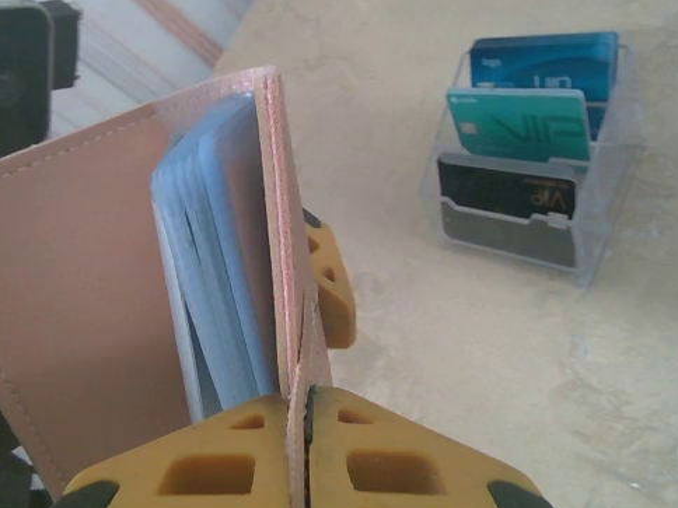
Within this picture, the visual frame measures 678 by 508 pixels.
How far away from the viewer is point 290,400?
0.273 ft

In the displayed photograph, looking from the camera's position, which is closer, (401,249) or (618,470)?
(618,470)

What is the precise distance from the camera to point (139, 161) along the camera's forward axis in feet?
0.409

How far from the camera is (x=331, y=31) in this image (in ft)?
1.915

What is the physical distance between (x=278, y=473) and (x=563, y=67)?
12.26 inches

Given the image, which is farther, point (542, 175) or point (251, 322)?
point (542, 175)

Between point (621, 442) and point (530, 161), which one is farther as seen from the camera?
point (530, 161)

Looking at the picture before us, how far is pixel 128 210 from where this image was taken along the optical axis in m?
0.125

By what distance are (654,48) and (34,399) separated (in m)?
0.396

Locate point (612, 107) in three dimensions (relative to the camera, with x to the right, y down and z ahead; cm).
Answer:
(14.7, -7.9, 30.1)

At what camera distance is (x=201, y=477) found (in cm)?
7.3

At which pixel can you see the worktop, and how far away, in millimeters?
(639, 419), 286 millimeters

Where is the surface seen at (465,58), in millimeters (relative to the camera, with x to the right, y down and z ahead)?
(83, -128, 359)

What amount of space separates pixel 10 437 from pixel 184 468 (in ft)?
0.374

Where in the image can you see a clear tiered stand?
(597, 238)

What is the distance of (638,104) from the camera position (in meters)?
0.349

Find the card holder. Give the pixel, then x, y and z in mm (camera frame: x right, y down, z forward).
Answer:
(66,293), at (-62, 9, 122)

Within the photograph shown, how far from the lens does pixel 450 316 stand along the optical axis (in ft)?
1.204

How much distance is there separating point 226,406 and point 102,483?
42 mm

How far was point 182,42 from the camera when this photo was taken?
73.8 cm
